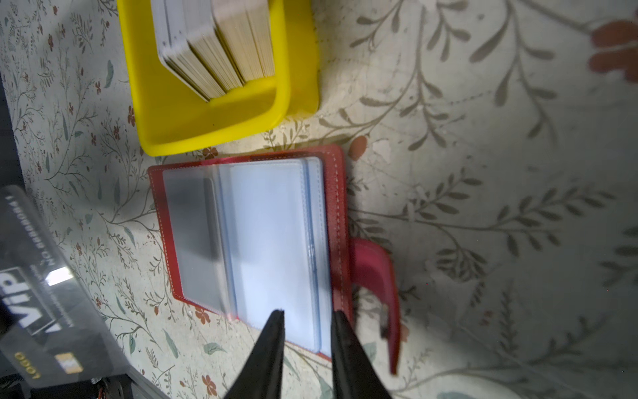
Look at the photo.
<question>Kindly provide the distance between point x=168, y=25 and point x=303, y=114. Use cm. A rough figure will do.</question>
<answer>Straight line: 6 centimeters.</answer>
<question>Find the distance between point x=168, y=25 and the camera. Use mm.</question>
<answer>Estimated at 78 millimeters.</answer>
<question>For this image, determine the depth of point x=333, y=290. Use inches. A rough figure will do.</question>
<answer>About 4 inches.</answer>
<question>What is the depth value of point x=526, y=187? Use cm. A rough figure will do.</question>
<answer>Its depth is about 8 centimeters.</answer>
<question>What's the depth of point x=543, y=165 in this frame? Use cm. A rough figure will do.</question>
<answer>Looks like 8 centimeters.</answer>
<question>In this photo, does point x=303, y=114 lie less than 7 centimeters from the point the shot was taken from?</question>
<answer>No</answer>
